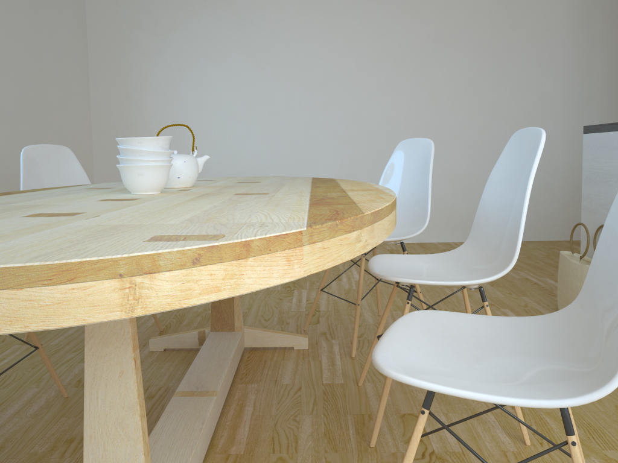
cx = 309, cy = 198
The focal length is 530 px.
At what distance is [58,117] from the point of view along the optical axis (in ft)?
14.0

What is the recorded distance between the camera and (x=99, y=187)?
6.05 feet

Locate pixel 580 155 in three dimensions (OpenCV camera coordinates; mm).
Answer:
(2483, -385, 4888)

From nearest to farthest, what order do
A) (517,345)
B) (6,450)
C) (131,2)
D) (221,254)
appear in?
(221,254) → (517,345) → (6,450) → (131,2)

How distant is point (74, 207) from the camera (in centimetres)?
110

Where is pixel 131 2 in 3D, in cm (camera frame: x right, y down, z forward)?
(-160, -176, 482)

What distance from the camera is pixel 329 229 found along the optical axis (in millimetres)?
780

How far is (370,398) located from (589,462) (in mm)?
666

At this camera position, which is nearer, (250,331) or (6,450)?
(6,450)

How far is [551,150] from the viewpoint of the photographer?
4.89 m

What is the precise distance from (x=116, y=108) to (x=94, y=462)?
171 inches

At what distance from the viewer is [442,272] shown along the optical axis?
170cm

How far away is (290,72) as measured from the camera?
4.86 metres

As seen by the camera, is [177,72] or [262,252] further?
[177,72]

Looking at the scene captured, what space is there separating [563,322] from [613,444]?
710 millimetres

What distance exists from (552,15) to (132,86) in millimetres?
3848

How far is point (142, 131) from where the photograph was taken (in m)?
4.91

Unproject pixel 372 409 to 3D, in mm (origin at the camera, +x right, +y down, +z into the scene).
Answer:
(207, 687, 1736)

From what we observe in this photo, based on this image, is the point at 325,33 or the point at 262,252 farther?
the point at 325,33

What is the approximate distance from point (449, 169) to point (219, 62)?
232cm

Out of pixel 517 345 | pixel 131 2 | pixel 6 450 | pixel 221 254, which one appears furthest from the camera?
pixel 131 2

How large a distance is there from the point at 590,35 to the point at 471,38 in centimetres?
107

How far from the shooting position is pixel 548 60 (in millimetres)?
4824
